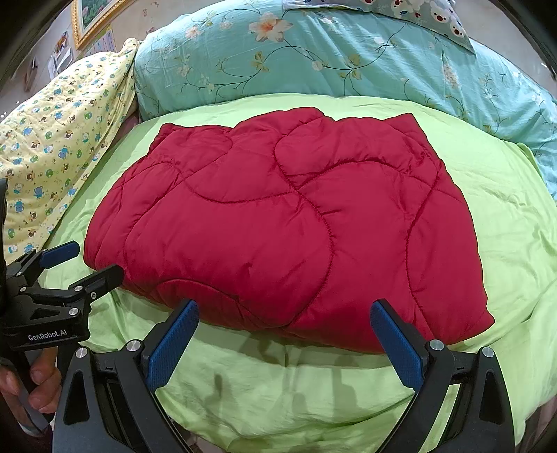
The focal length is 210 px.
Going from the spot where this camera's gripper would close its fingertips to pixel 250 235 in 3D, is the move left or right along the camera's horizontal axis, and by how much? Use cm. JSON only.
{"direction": "left", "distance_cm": 2.5}

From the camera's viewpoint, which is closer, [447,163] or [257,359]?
[257,359]

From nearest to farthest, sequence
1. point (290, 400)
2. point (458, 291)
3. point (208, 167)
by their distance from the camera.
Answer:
point (458, 291), point (290, 400), point (208, 167)

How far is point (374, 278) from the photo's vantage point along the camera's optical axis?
136 mm

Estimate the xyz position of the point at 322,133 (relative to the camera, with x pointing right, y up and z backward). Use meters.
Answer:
(0.047, 0.122, -0.227)

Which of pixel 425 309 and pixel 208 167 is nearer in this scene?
pixel 425 309

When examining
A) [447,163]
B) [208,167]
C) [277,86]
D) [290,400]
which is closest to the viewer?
[290,400]

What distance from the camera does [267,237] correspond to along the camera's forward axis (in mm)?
156

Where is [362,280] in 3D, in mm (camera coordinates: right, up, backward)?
(54, -28, -136)

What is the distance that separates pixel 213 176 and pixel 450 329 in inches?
9.93

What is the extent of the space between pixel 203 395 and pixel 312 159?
270mm

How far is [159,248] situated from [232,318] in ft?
0.288

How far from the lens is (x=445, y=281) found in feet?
0.412

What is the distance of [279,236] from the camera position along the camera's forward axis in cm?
15.6

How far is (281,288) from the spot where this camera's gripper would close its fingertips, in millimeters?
12

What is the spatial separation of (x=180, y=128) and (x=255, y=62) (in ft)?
1.135

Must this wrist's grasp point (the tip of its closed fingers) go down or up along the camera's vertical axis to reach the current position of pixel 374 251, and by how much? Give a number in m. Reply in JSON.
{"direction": "up", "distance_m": 0.027}

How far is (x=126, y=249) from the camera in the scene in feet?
0.597

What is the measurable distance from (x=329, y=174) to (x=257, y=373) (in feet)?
0.669

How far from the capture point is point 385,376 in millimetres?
138

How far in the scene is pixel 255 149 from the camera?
0.745 feet

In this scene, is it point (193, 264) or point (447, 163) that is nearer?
point (193, 264)

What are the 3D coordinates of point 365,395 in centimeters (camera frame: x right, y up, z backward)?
(6.8, -12.9, -13.3)

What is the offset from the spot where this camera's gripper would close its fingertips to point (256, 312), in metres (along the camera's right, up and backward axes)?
(-0.020, -0.016, -0.018)

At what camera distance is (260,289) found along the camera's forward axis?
0.466ft

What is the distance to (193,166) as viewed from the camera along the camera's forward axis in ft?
0.753

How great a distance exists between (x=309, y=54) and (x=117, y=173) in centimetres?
63.1
